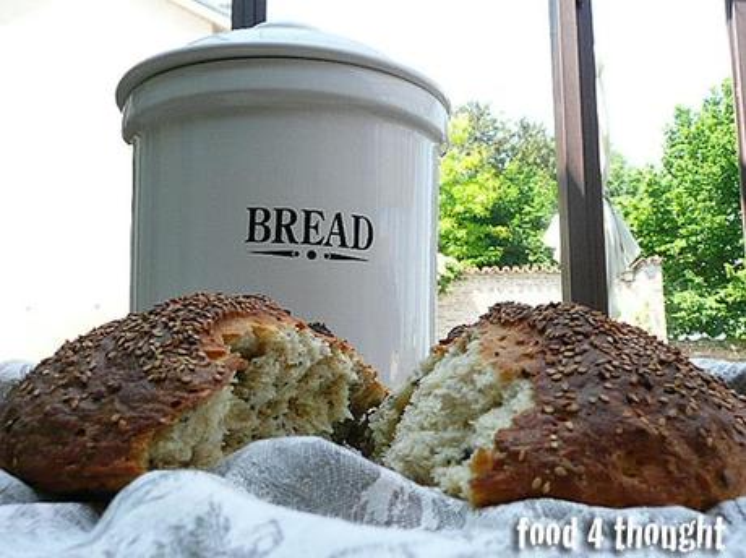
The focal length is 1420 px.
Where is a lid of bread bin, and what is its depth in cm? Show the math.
Pixel: (273, 49)
Opposite edges: (127, 72), (428, 78)
Apparent size = √((428 - 127)² + (78 - 72)²) = 301 px
Physical size ≈ 22.8 cm
Depth = focal length · physical size / apparent size = 1420 · 22.8 / 301 = 107.6 cm
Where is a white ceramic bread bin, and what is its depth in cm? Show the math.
Pixel: (289, 182)
Opposite edges: (137, 65), (435, 289)
Apparent size = √((435 - 137)² + (289 - 65)²) = 373 px
Physical size ≈ 28.2 cm
Depth = focal length · physical size / apparent size = 1420 · 28.2 / 373 = 107.4 cm
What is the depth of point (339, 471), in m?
0.78
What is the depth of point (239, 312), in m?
0.91
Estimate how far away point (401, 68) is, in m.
1.10
